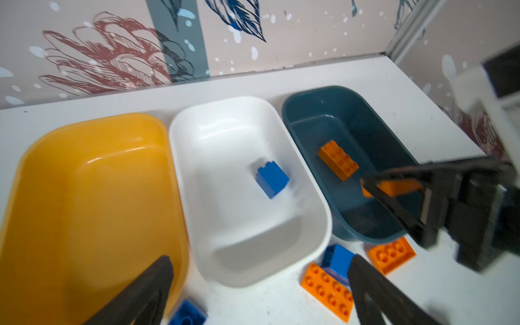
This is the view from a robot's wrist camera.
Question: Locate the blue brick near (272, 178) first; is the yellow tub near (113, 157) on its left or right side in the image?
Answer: left

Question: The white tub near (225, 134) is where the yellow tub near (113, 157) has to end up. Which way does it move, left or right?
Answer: right

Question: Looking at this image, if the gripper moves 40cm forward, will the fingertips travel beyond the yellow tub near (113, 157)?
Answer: yes

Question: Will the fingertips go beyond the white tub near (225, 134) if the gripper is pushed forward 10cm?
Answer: no

